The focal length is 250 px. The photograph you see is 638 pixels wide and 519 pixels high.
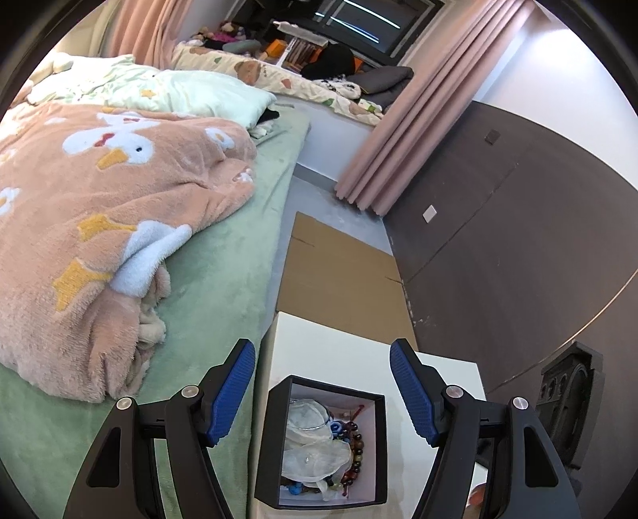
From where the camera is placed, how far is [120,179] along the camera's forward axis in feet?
0.656

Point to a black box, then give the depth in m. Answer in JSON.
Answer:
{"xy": [379, 446], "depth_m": 0.187}

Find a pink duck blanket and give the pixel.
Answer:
[99, 200]

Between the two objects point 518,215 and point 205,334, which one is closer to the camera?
point 205,334

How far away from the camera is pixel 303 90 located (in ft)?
3.802

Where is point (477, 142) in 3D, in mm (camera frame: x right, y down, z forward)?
(877, -757, 1017)

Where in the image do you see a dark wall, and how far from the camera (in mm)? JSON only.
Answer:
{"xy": [518, 224], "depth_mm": 720}

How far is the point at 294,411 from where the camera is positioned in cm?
20.3

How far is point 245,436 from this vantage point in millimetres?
191

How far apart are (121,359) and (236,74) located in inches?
63.82

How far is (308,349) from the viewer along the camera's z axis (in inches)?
11.19

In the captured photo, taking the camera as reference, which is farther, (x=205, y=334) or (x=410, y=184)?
(x=410, y=184)

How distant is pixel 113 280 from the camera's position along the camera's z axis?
167 mm

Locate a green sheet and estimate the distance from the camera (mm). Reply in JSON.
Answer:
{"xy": [223, 279], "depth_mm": 292}

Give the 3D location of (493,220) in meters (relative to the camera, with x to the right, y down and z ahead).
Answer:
(0.745, -0.246, 0.849)

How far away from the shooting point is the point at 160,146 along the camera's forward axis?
265 millimetres

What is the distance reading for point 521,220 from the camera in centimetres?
70.8

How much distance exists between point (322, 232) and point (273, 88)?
37.97 inches

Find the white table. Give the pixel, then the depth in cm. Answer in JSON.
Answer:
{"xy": [331, 352], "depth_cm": 29.8}

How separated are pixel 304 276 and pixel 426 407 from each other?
3.130 feet

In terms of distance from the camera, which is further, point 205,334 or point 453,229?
point 453,229

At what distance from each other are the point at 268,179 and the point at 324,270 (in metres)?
0.630
